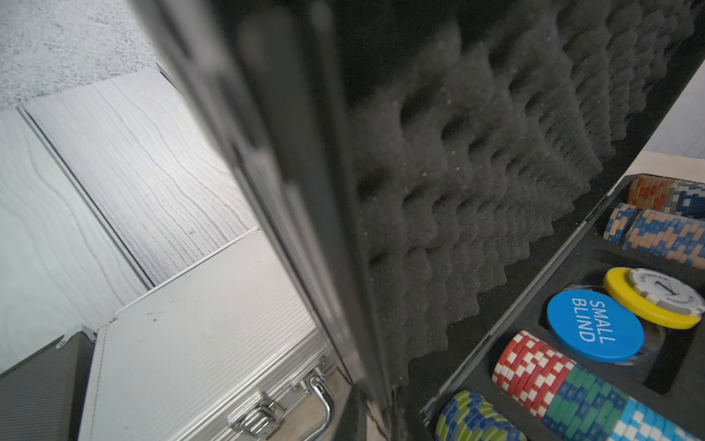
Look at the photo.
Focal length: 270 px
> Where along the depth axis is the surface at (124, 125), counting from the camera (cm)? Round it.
41
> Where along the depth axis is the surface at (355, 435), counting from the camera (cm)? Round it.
7
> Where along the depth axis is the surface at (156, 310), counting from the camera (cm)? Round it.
29
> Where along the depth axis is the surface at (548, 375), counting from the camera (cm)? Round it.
14
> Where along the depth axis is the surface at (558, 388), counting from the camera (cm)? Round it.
13
